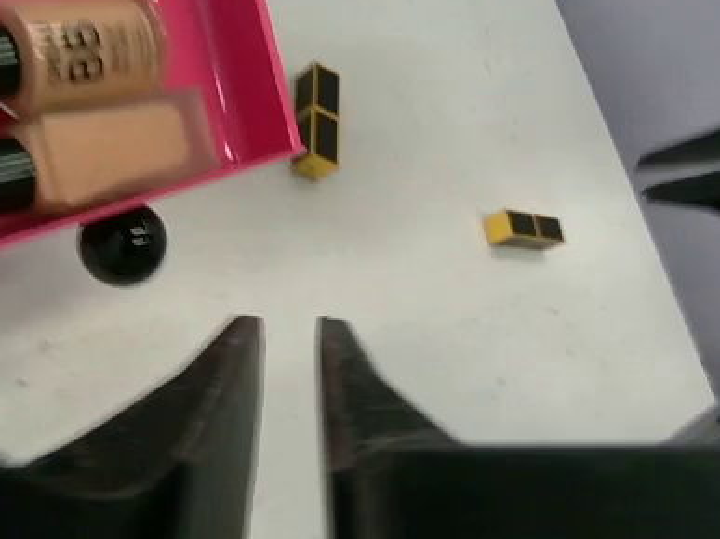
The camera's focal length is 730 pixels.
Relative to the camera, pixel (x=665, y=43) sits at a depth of 814 millimetres.
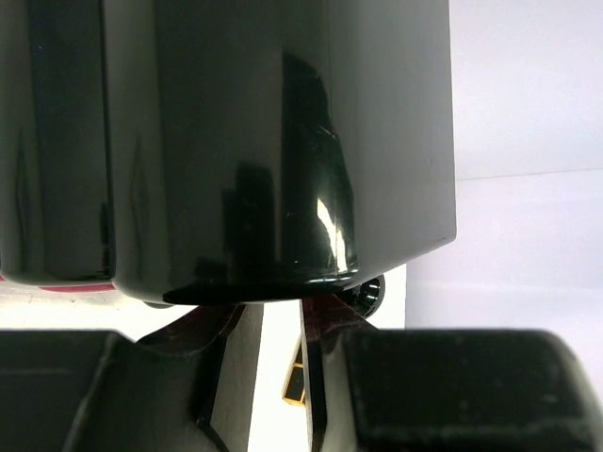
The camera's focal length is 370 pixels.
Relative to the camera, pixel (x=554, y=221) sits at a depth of 743 millimetres.
